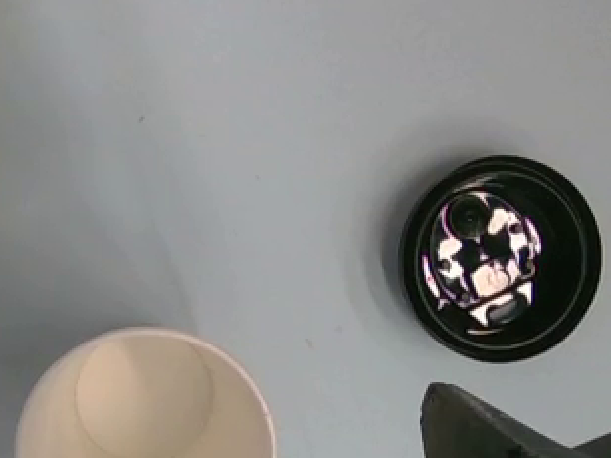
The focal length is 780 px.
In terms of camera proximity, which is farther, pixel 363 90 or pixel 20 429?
pixel 363 90

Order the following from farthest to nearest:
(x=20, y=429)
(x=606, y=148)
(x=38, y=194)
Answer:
(x=606, y=148), (x=38, y=194), (x=20, y=429)

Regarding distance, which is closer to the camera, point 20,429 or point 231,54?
point 20,429

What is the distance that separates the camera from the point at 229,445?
0.31m

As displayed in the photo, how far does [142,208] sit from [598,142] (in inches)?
8.34

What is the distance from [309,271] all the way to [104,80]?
0.402ft

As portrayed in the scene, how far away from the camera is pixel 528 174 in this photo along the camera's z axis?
1.167 ft

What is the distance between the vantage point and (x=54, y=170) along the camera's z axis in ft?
1.08

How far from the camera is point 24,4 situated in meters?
0.32

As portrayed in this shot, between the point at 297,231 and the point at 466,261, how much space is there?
0.253 ft

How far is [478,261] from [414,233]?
0.120 feet

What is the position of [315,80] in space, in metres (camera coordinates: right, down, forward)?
(0.003, -0.064, 0.353)

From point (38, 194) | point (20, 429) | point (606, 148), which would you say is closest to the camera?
point (20, 429)

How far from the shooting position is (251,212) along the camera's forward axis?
34.8 cm

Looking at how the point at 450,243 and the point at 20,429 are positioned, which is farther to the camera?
the point at 450,243

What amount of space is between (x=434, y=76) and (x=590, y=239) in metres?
0.10

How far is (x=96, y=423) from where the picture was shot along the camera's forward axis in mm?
334

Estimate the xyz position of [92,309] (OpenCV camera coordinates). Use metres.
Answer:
(-0.094, 0.035, 0.333)

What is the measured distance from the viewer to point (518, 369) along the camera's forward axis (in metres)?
0.38

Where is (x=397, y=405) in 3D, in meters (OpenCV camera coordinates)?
(0.042, 0.083, 0.366)

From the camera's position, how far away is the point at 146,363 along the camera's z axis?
33.9 cm

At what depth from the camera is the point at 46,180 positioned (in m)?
0.33

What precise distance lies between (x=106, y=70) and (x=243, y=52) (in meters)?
0.06
